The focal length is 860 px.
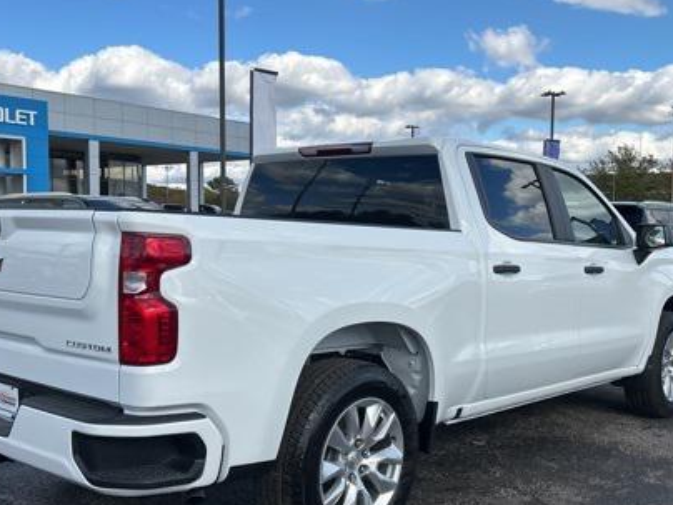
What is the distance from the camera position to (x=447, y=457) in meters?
5.26

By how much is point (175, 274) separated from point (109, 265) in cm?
24

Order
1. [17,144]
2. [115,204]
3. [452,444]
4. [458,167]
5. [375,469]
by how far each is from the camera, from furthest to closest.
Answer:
[17,144] → [115,204] → [452,444] → [458,167] → [375,469]

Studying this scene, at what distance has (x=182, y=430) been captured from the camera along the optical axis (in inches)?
118

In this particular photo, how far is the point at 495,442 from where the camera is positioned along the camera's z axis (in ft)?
18.5

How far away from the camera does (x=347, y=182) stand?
16.0 feet

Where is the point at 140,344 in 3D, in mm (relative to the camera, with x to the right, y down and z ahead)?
(-677, 318, 2976)

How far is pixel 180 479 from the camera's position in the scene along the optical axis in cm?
304

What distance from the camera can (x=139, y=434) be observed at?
294cm

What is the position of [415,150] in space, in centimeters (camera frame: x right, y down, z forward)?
(43, -55, 465)

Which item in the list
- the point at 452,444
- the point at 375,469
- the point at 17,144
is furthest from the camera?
the point at 17,144

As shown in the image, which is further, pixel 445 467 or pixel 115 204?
pixel 115 204

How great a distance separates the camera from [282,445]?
3.40m

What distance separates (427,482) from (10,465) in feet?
7.85

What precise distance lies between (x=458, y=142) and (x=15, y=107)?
1330 inches

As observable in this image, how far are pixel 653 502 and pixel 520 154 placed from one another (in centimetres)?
209

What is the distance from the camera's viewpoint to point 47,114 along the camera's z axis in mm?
36420

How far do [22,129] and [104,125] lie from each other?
444 cm

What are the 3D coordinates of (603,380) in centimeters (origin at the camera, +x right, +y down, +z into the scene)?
(181, 87, 573)

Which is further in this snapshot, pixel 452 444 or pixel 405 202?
pixel 452 444

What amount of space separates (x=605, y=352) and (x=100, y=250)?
12.1 ft

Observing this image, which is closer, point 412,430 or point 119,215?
point 119,215

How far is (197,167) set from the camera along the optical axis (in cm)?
4502
